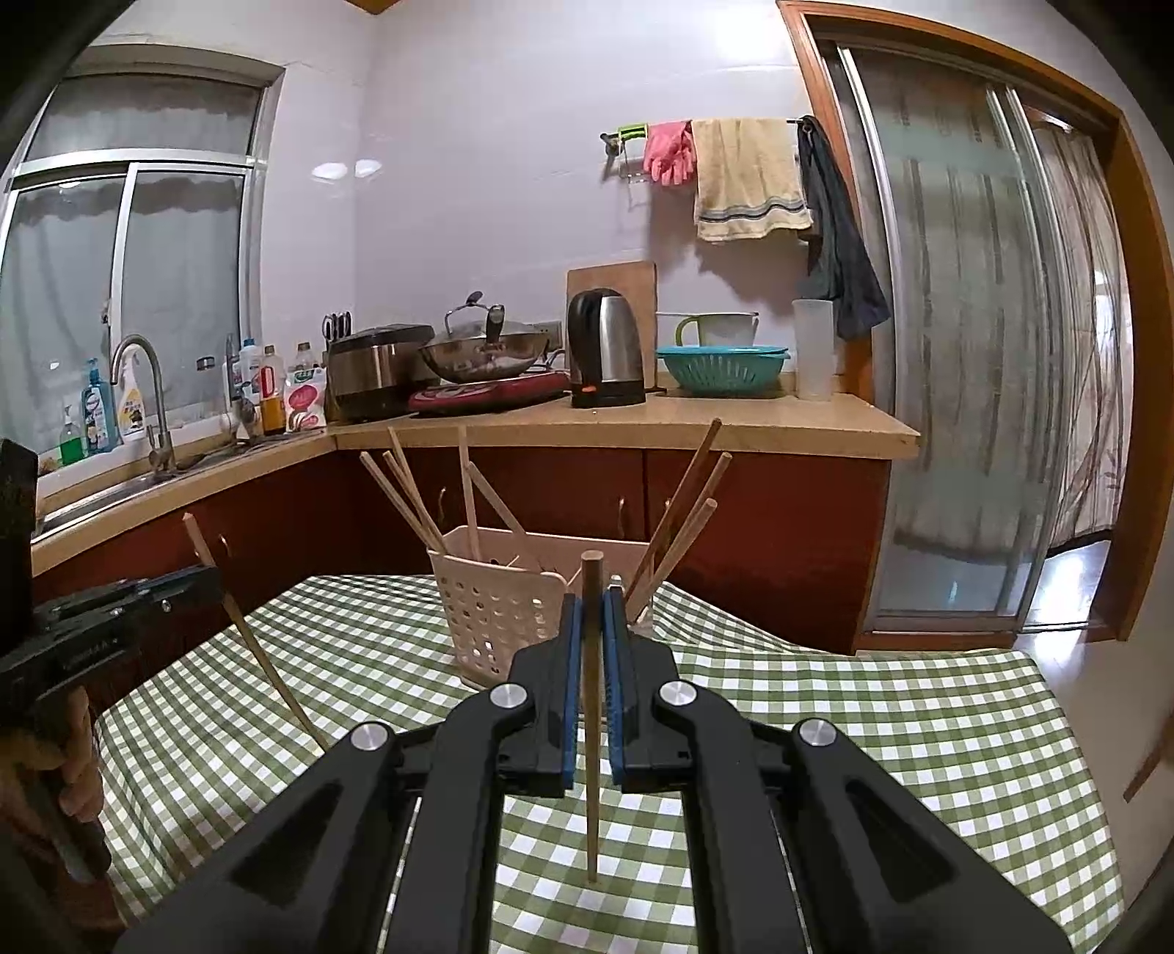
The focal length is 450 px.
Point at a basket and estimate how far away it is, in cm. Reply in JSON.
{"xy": [711, 369], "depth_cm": 86.4}
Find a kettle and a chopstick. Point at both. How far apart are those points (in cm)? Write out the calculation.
Kettle: pixel (605, 362), depth ≈ 81.2 cm
Chopstick: pixel (234, 610), depth ≈ 17.4 cm
Offset in the image plane ≈ 37.3 cm
Depth offset = 81.2 - 17.4 = 63.8 cm
Total distance = √(offset in the image plane² + depth offset²) = √(37.3² + 63.8²) = 73.9 cm
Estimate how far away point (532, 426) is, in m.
0.71
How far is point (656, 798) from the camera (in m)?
0.27
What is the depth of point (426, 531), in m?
0.35
